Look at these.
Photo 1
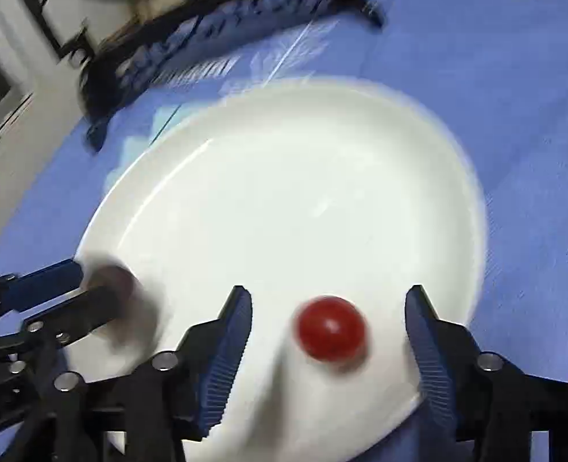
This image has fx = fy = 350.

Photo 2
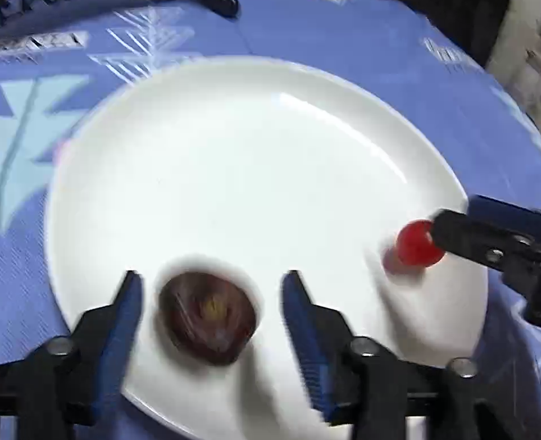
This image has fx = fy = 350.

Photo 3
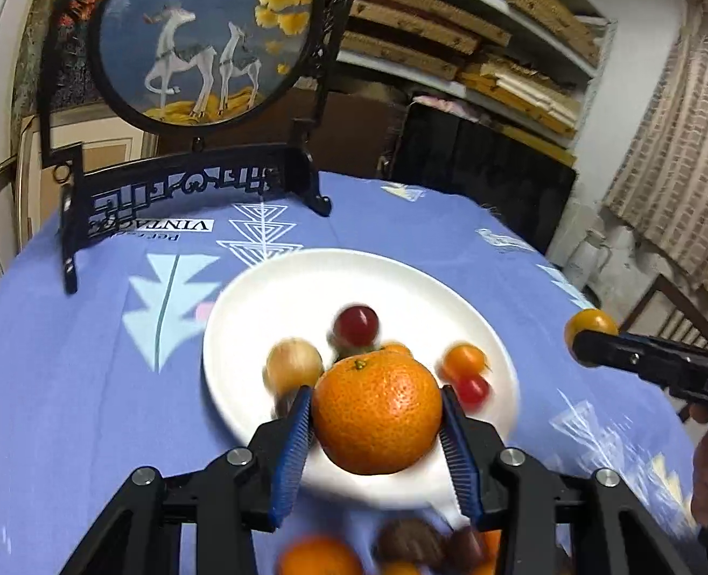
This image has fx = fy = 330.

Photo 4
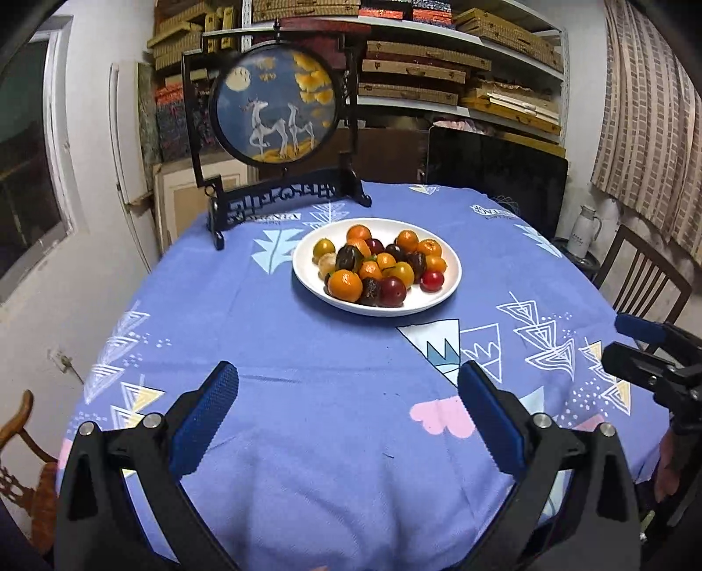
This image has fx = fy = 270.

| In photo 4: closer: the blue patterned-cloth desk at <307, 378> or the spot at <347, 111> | blue patterned-cloth desk at <307, 378> |
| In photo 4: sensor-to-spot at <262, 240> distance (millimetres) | 516 |
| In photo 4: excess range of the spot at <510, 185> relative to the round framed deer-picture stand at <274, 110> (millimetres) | 779 |
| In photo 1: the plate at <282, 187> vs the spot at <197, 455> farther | plate at <282, 187> |
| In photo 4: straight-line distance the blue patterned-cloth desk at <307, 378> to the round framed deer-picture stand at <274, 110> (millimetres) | 537 |
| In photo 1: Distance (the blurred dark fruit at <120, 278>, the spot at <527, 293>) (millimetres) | 223 |
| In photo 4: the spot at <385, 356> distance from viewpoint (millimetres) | 300 |
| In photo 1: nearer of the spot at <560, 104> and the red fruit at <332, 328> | red fruit at <332, 328> |
